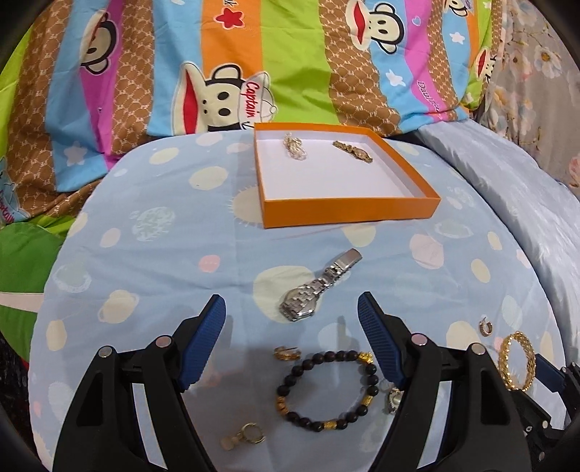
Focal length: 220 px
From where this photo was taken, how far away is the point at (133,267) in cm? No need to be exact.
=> 17 cm.
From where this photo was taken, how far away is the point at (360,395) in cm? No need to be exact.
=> 11 cm.
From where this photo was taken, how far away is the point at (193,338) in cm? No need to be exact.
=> 7 cm.
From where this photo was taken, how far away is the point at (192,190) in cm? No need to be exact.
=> 24 cm.
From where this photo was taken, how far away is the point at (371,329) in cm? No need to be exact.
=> 9 cm.
